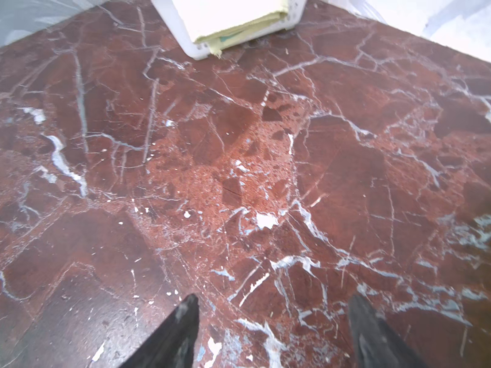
In the plane perpendicular to the gripper's axis, the tool must move to align with the white basket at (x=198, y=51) by 102 millimetres left and 114 millimetres up.
In the plane perpendicular to the gripper's axis, the tool must move to align with the towel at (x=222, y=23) by 62 millimetres left and 144 millimetres up.
The distance between the camera and the towel comes out to 283 millimetres.
The remaining forward travel before the fingers are even with the white basket is 292 millimetres.
